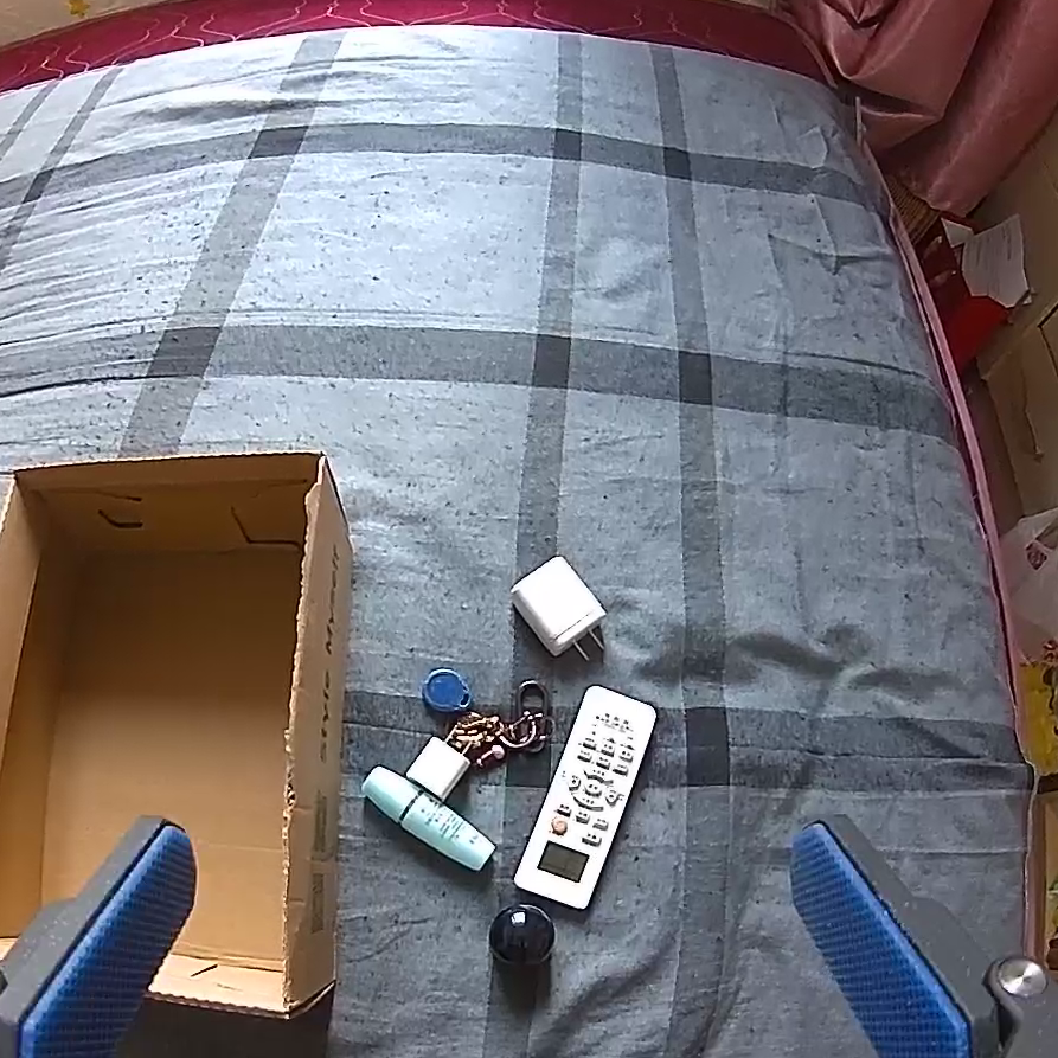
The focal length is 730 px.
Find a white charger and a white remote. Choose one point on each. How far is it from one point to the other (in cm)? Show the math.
White charger: pixel (557, 611), depth ≈ 46.4 cm
White remote: pixel (587, 792), depth ≈ 43.2 cm
Difference across the image ≈ 11.0 cm
Depth difference = 46.4 - 43.2 = 3.2 cm
Straight-line distance = √(difference across the image² + depth difference²) = √(11.0² + 3.2²) = 11.5 cm
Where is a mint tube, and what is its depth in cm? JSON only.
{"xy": [427, 815], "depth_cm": 41.8}
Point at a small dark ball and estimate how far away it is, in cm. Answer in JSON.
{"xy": [521, 934], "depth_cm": 38.1}
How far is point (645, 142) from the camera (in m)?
0.649
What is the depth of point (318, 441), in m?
0.523
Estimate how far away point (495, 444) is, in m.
0.525
